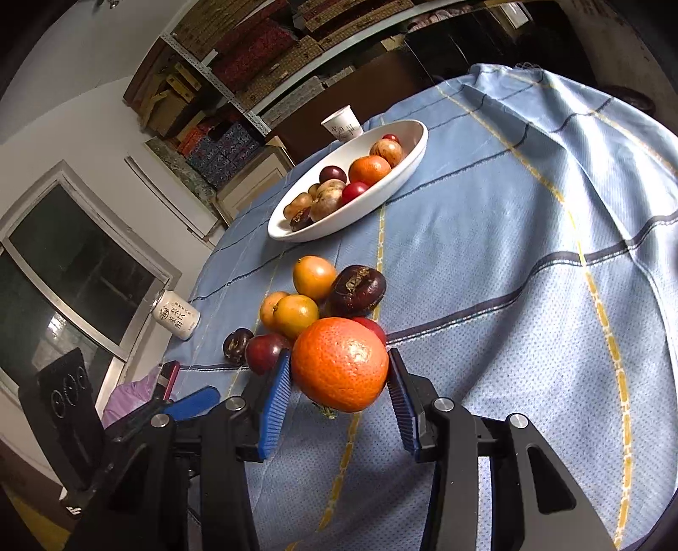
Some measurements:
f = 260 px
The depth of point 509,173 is 18.2 cm.
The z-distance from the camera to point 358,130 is 47.6 cm.
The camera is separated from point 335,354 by 10.1 cm.
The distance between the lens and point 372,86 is 99.6 cm.
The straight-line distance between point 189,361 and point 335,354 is 36.5 cm.
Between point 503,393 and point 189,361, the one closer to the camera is point 503,393.
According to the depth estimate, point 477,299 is 14.1 cm from the camera.
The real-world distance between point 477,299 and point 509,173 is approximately 13.6 cm.
